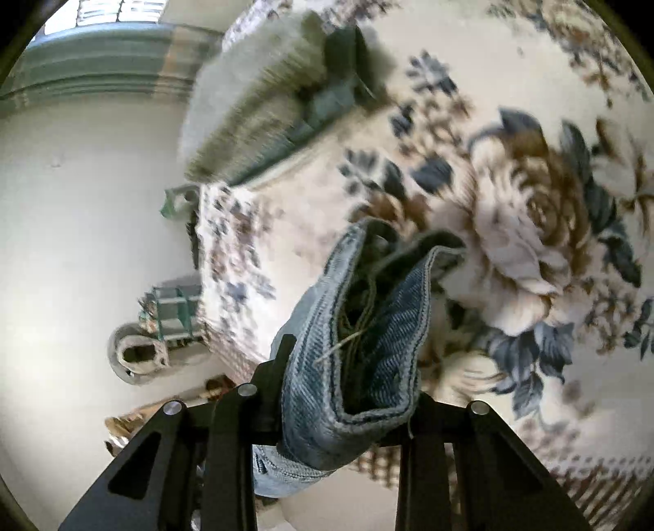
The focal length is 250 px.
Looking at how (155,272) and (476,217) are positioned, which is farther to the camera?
(155,272)

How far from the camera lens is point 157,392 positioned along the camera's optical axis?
4.251 feet

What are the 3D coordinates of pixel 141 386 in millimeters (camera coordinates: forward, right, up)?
(1209, -1180, -686)

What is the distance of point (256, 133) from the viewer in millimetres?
277

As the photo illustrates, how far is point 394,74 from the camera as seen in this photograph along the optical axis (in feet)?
0.804

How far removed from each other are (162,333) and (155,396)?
1.712 ft

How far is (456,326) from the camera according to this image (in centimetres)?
23.0

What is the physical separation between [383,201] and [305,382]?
258 millimetres

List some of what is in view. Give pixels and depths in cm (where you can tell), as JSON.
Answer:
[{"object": "cream floral blanket", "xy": [531, 229], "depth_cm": 16.5}, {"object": "folded waistband", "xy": [368, 339]}]

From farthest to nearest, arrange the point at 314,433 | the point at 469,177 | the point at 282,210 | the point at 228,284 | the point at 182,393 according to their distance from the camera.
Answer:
the point at 182,393 > the point at 228,284 > the point at 282,210 > the point at 469,177 > the point at 314,433

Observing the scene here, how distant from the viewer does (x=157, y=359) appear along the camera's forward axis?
1.224 meters

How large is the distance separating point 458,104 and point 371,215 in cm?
17.7

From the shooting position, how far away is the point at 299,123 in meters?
0.270

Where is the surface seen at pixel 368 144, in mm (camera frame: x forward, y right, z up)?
(290, 59, 176)

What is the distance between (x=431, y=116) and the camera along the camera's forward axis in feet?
0.733

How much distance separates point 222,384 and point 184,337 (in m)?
0.482

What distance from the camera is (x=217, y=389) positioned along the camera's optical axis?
154.7cm

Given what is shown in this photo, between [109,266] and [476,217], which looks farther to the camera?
[109,266]
